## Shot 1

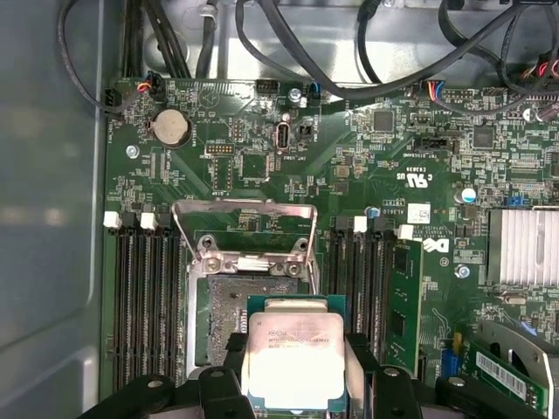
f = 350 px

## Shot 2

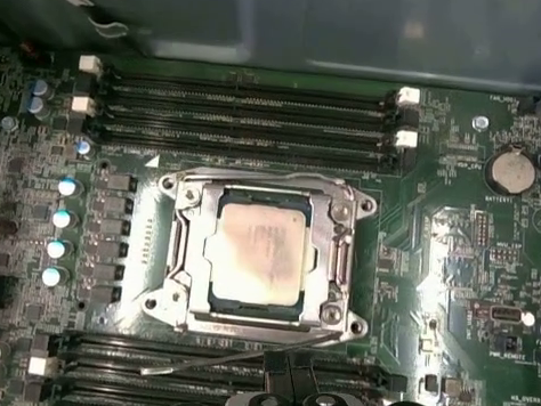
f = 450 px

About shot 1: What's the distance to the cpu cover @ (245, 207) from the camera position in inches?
around 8 inches
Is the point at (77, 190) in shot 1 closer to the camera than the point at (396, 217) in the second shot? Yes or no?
yes
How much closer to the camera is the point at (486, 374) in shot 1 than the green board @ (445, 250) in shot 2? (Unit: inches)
2 inches
